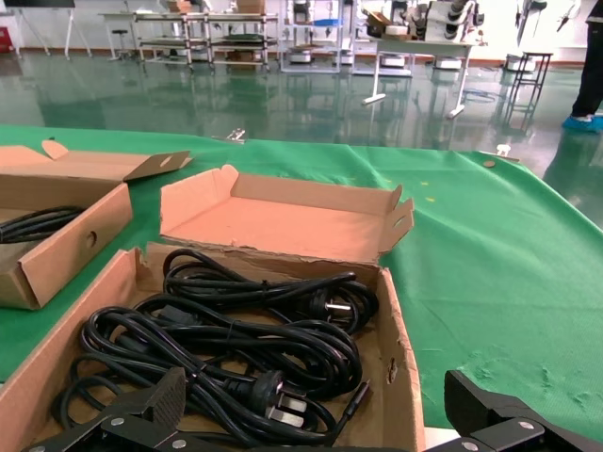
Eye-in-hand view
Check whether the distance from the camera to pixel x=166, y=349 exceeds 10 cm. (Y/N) Y
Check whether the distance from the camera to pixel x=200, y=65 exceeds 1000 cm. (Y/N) N
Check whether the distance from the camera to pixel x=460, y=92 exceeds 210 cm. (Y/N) Y
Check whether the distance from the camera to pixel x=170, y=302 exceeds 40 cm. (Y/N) N
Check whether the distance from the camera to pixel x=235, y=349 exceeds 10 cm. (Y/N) Y
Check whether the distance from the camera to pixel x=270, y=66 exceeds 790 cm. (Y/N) N
